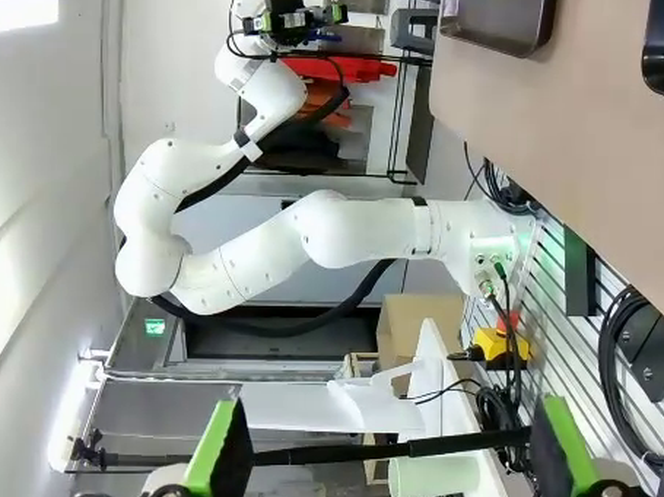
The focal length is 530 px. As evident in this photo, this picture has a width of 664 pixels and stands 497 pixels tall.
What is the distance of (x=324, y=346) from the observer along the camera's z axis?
18.850ft

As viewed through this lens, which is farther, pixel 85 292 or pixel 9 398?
pixel 85 292

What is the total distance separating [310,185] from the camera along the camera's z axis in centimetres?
435.5

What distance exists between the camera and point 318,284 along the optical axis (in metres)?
4.589

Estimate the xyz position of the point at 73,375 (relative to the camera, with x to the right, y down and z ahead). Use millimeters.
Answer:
(-1654, 786, 3031)

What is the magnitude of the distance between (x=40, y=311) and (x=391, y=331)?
204.1 cm

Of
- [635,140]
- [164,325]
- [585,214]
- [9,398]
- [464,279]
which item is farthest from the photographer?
[164,325]

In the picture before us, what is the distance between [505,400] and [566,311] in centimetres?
23.0

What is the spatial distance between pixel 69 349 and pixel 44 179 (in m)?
1.045

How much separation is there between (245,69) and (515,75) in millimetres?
450

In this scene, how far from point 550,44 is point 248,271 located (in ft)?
2.074

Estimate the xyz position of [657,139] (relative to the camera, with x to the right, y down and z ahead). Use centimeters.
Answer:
(26.2, -9.2, 36.7)

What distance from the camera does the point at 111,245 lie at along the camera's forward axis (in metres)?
3.864

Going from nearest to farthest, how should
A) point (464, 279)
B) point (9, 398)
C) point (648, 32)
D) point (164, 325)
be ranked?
point (648, 32) → point (464, 279) → point (9, 398) → point (164, 325)

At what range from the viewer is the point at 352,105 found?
4.403 m

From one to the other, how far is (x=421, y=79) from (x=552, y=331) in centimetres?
376.2

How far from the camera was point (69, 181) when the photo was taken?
10.088ft

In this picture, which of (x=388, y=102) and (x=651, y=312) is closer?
(x=651, y=312)

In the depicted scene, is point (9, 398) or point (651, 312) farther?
point (9, 398)

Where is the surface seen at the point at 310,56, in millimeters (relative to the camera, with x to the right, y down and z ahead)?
(-193, -1527, 4022)

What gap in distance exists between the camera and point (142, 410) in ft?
11.384

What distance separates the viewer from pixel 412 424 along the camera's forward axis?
3.046ft

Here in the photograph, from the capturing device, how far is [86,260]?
339.1cm
